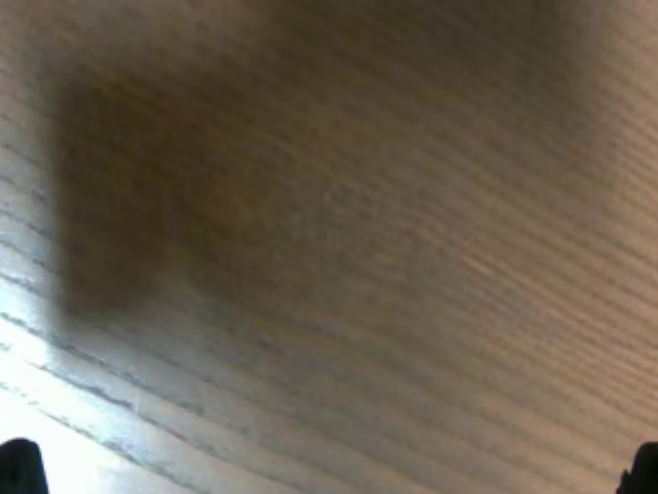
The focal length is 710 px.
> If I'm looking through this camera, how far away is point (440,479)?
[1] 9.8 centimetres [2] 18.1 centimetres
2
> If I'm looking through this camera, how far away is point (243,79)?
[1] 31.9 centimetres [2] 15.7 centimetres
2
> I want to know how far point (276,302) is from the camera.
[1] 16.5 centimetres [2] 10.5 centimetres
1
> How much distance lies between point (440,479) and point (243,79), point to point?
[1] 38.4 centimetres [2] 11.0 centimetres [3] 20.5 centimetres [4] 5.9 centimetres
2
> how about point (276,215), is it farther than 10 centimetres from the camera
[1] Yes [2] No
1
> How far is point (165,353) from me, looking through this camera?
[1] 5.5 centimetres [2] 9.4 centimetres [3] 27.6 centimetres [4] 16.2 centimetres
4
